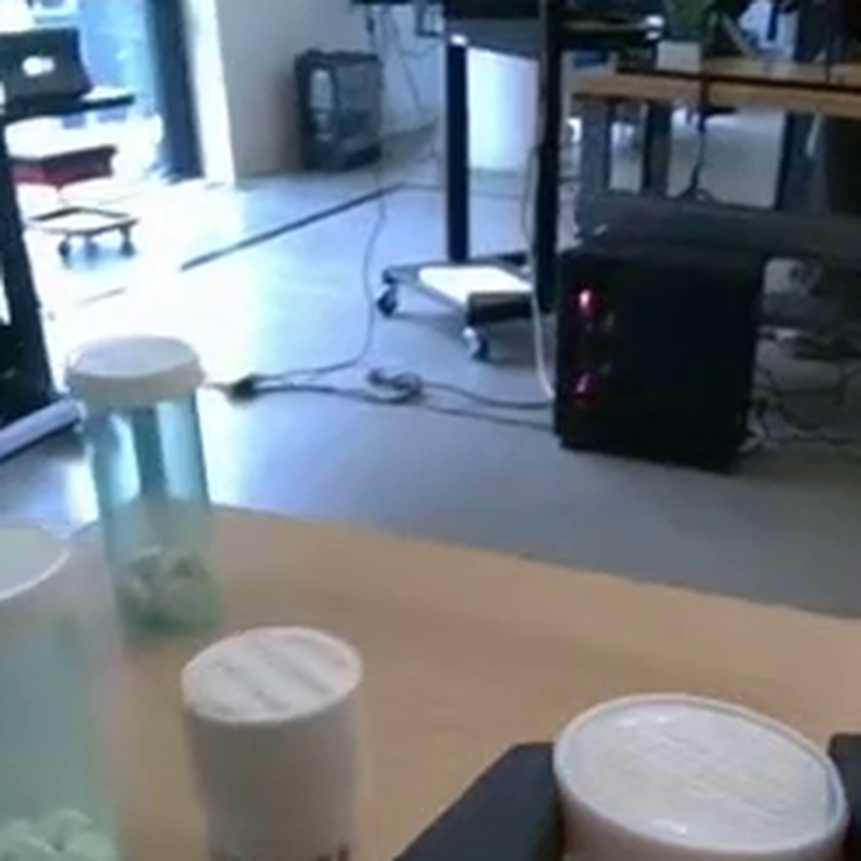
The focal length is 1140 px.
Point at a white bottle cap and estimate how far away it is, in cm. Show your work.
Pixel: (134, 369)
Edge pixels: (68, 371), (201, 371)
Span in the image = 201 - 68 = 133 px
Physical span ≈ 2.5 cm
Distance = focal length × physical span / span in the image = 1140 × 2.5 / 133 = 21.4 cm
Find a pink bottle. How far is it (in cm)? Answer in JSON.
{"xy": [701, 799], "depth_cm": 9.4}
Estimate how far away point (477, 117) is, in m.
4.158
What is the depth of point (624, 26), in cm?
275.2
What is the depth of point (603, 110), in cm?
283.1
